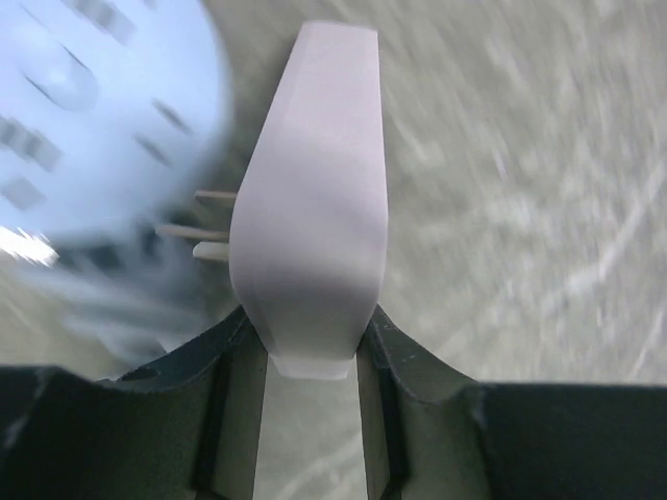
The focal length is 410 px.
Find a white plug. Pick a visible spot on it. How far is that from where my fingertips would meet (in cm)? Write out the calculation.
Where the fingertips would meet: at (315, 301), depth ~ 14.9 cm
White plug: at (311, 208), depth ~ 8.3 cm
Forward = object depth - fingertip depth = 8.3 - 14.9 = -6.6 cm
Right of the fingertips ~ 0.2 cm
Down from the fingertips ~ -2.7 cm
Total distance = sqrt(forward**2 + right**2 + down**2) = sqrt((-6.6)**2 + 0.2**2 + (-2.7)**2) = 7.1 cm
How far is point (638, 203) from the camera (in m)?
0.31
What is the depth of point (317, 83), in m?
0.12
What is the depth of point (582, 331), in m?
0.32
